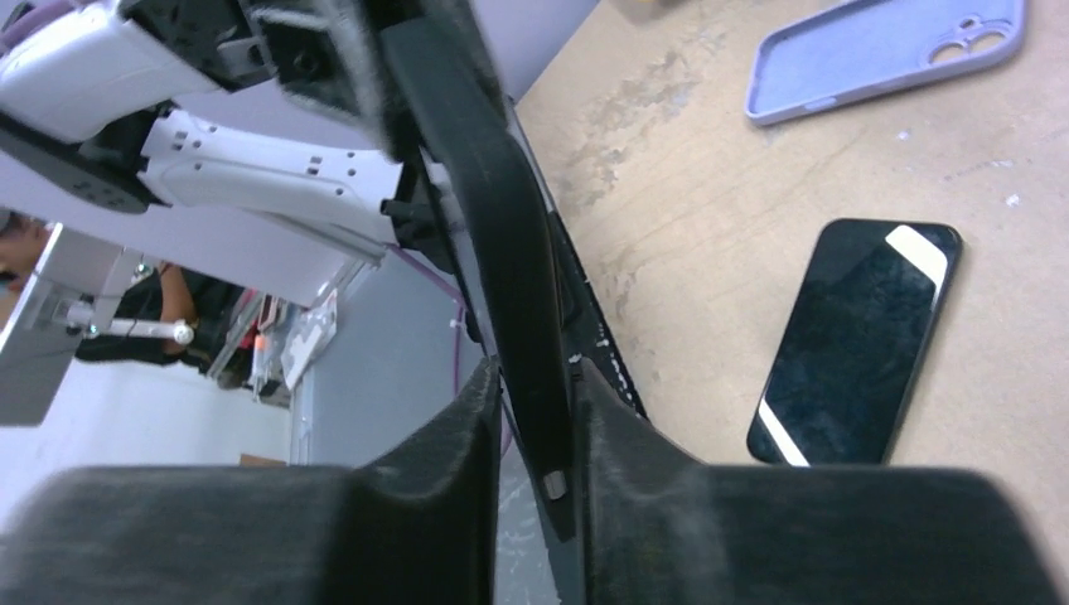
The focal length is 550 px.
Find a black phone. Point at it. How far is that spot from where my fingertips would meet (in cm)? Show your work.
Where the fingertips would meet: at (538, 367), depth ~ 15.0 cm
Black phone: at (881, 264), depth ~ 28.7 cm
Forward = object depth - fingertip depth = 28.7 - 15.0 = 13.7 cm
Right of the fingertips ~ 18.0 cm
Down from the fingertips ~ -4.0 cm
Distance = sqrt(forward**2 + right**2 + down**2) = sqrt(13.7**2 + 18.0**2 + (-4.0)**2) = 23.0 cm
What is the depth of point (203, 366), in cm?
162.8
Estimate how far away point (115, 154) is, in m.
0.401
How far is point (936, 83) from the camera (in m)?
0.305
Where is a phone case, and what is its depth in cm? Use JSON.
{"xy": [878, 47], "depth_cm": 33.5}
